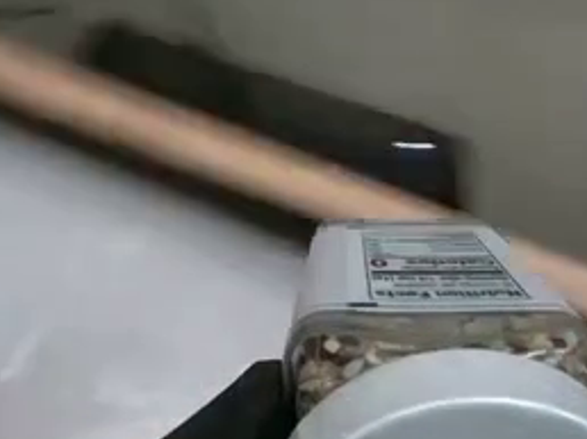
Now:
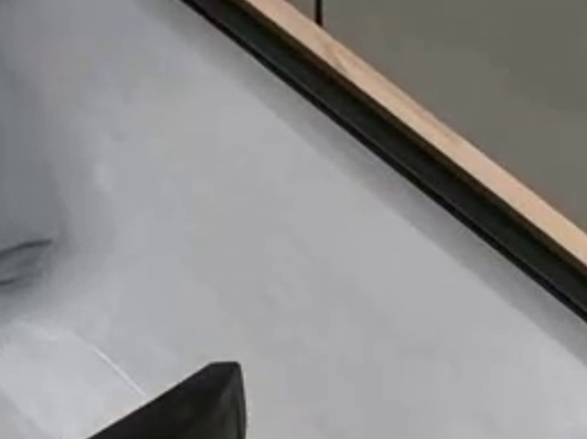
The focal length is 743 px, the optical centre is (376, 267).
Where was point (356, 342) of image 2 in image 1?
out of view
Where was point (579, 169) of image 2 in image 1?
[570, 72]
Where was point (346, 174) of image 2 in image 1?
[184, 252]
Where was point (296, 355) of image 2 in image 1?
out of view
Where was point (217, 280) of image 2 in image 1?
[78, 425]
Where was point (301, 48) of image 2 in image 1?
[91, 126]
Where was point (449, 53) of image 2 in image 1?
[395, 1]
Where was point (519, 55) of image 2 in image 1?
out of view
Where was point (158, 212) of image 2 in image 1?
out of view
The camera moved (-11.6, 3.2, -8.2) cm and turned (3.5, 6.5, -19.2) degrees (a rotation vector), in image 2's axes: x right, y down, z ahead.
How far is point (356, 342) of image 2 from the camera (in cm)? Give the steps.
In image 1: out of view, so can't triangulate
Estimated depth: about 41.3 cm
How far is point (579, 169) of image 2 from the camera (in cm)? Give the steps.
In image 1: (570, 72)
Lens distortion: small
With the camera's turn undone = (570, 72) rotated by (-3.5, -6.5, 19.2) degrees = (525, 181)
Shift in x = 525 - 579 = -54 px
Pixels from centre = 525 - 376 = 149 px
Depth = (focal length * move right - pixels from centre * move ahead) / shift = (743 * (-11.6) - 149 * (-8.2)) / (-54) = (-8618.8 - (-1221.8)) / (-54) = -7397 / (-54) = 137.0 cm
